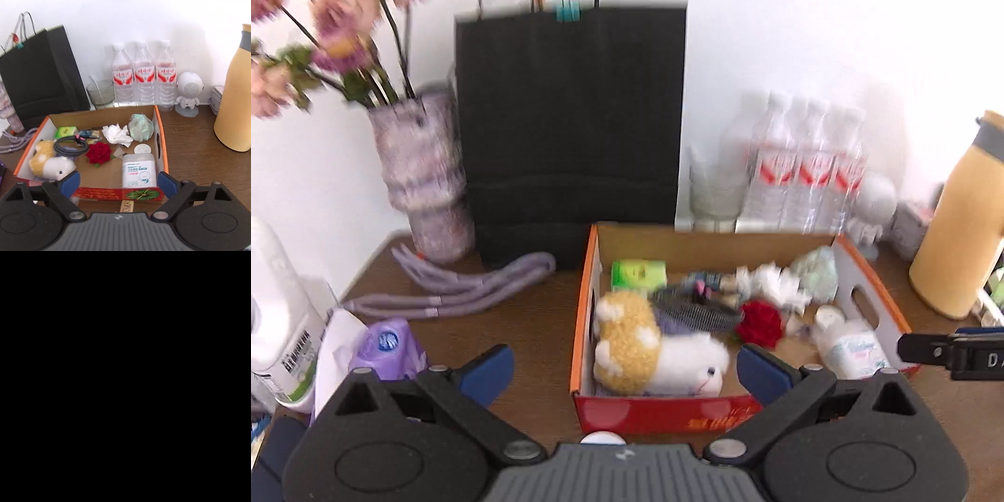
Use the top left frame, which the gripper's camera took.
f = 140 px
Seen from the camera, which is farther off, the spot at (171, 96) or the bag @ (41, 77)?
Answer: the spot at (171, 96)
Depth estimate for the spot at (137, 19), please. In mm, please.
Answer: 324 millimeters
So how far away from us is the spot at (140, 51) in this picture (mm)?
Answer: 363 millimeters
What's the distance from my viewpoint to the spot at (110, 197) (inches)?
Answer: 9.6 inches
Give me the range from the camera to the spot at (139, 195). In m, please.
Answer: 0.228 meters
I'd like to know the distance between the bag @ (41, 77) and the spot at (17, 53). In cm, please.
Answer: 12.3 centimeters
